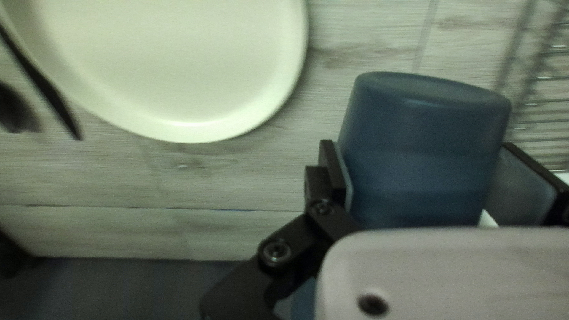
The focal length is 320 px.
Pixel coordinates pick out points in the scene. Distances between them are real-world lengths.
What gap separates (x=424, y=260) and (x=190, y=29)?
0.937ft

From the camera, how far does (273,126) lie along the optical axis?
14.58 inches

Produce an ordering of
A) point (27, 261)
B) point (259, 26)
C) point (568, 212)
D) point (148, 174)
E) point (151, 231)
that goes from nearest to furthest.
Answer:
point (568, 212)
point (259, 26)
point (148, 174)
point (151, 231)
point (27, 261)

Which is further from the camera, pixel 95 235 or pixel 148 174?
pixel 95 235

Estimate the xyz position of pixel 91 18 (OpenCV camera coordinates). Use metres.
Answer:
(-0.172, -0.127, 0.286)

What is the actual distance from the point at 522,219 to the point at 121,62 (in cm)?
33.9

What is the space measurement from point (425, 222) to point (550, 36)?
27.7 cm

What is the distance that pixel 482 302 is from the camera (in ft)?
0.211

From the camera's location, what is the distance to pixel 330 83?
329mm

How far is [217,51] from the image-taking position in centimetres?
30.5

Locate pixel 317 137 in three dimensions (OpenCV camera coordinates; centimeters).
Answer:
(4.2, -2.7, 38.0)

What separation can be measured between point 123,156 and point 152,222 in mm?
149

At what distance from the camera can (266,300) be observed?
9.2 centimetres

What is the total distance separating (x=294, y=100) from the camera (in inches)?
13.61

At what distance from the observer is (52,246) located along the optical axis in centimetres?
58.3

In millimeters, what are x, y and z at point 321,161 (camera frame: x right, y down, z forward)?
(17, 1, 136)

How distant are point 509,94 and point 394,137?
0.288 meters

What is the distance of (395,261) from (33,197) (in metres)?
0.573

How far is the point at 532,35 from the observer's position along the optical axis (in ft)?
0.946

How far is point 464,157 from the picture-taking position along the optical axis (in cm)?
12.3

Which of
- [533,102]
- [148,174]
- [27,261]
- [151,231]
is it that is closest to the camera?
[533,102]

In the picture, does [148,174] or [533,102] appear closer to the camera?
[533,102]

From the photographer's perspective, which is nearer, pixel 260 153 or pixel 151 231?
pixel 260 153
